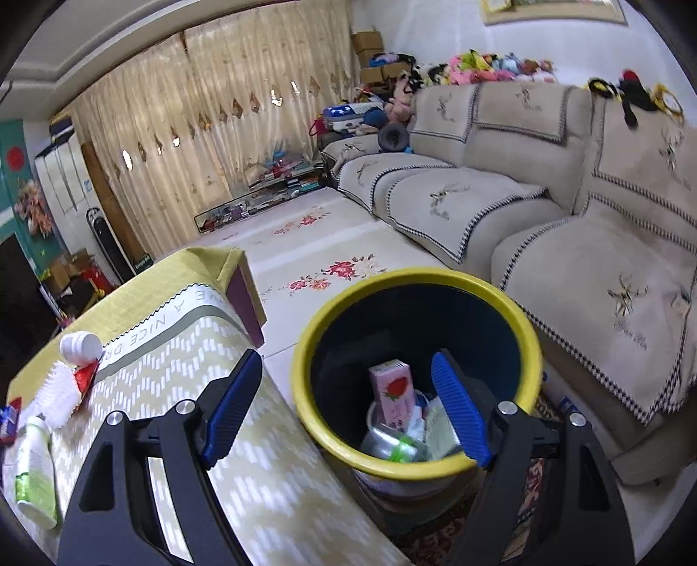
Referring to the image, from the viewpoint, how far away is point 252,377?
0.10m

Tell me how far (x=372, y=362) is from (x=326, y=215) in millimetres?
1576

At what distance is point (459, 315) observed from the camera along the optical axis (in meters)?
0.30

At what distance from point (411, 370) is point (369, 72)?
254.7 cm

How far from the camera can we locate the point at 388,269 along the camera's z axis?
3.818 feet

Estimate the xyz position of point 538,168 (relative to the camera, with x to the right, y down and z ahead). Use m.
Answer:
(0.882, -0.534, 0.905)

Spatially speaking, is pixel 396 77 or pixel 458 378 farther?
pixel 396 77

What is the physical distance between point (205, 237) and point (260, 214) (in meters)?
0.58

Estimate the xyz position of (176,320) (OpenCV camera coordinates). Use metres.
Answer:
(-0.195, 0.041, 0.262)

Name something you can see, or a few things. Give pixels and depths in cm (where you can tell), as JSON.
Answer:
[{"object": "beige sofa", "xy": [566, 261], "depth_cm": 53.5}, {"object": "patterned table", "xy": [262, 457], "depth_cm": 13.6}, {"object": "pink carton", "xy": [392, 396], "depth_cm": 34.0}, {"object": "white pill bottle", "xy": [81, 346]}, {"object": "yellow-rimmed bin", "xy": [305, 392], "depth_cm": 21.9}]

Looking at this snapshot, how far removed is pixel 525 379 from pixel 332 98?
2.92 meters

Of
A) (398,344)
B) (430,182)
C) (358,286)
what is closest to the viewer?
(358,286)

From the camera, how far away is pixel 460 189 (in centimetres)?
96.6

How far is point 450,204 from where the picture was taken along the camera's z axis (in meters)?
0.93

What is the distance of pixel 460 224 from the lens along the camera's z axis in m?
0.86

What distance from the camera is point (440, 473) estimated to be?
141 millimetres

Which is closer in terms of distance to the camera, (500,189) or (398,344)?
(398,344)

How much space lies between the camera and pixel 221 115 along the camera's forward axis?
2043mm
